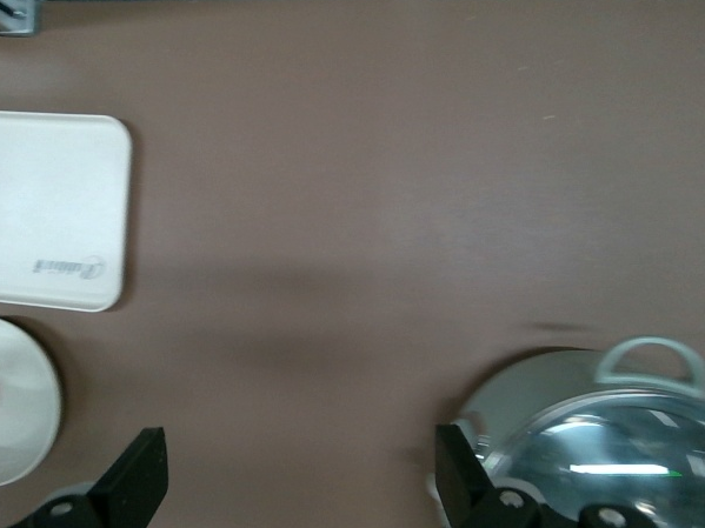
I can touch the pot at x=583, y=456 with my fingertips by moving 241 mm to the right, 139 mm down and 227 mm forward.
